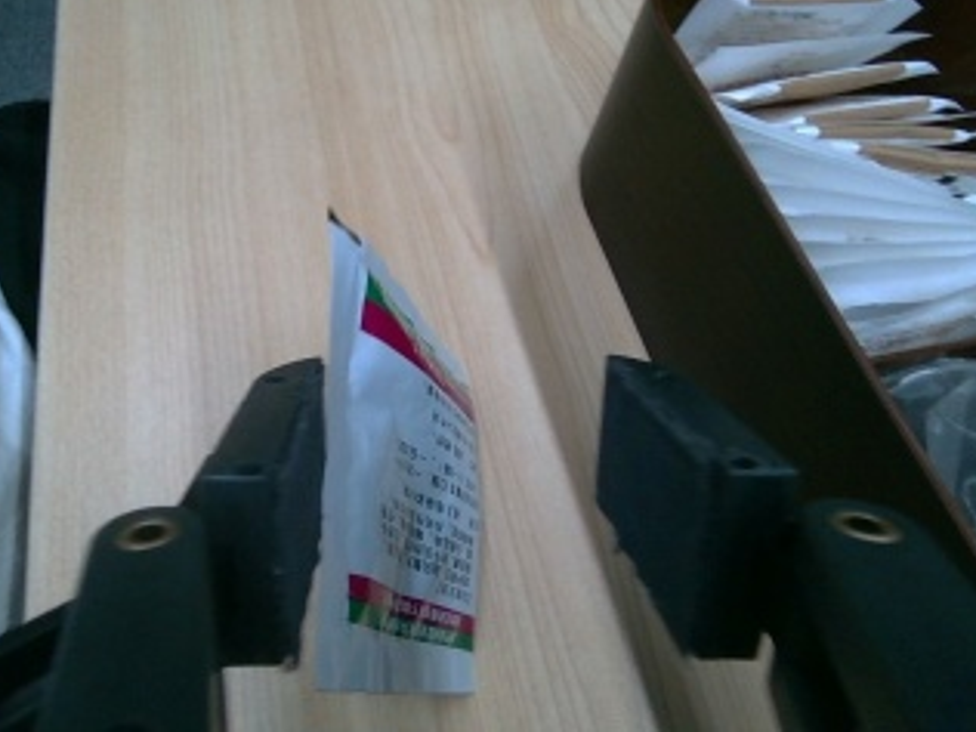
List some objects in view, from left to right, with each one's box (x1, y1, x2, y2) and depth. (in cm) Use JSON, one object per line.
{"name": "white tea bag packet", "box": [695, 34, 923, 90], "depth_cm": 18.6}
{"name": "white tea bag packet", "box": [713, 62, 936, 108], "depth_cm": 19.0}
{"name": "white tea bag packet", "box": [754, 93, 976, 127], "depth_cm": 18.8}

